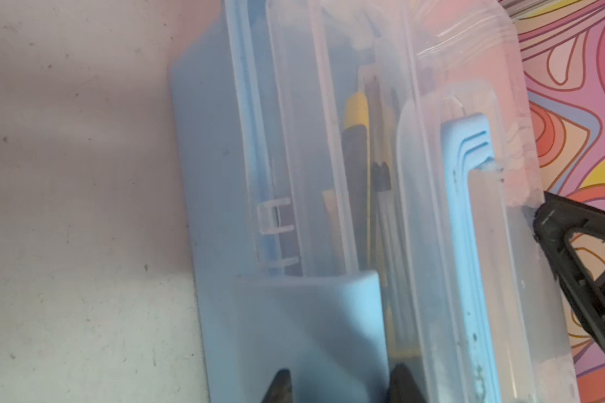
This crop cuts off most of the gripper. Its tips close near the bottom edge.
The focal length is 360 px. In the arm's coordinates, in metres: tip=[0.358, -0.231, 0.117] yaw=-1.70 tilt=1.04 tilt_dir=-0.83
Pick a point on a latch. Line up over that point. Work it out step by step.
Latch: pixel (321, 326)
Where the gripper would land: (334, 394)
Offset right in the picture ≈ -0.010 m
Offset up in the picture ≈ 0.017 m
Picture right, in the arm's axes = (cos(yaw), sin(yaw)) = (cos(-1.70), sin(-1.70)) = (-0.129, -0.992)
Picture up, in the arm's axes = (-sin(yaw), cos(yaw)) = (0.992, -0.129)
Move = offset right × picture right + offset up × picture up = -0.010 × (-0.129, -0.992) + 0.017 × (0.992, -0.129) = (0.018, 0.008) m
New position = tip + move = (0.358, -0.231) + (0.018, 0.008) = (0.376, -0.223) m
Length of the move = √(0.018² + 0.008²) = 0.01970 m
Lined up before the move (within 0.02 m)? 0.01970 < 0.02, so yes
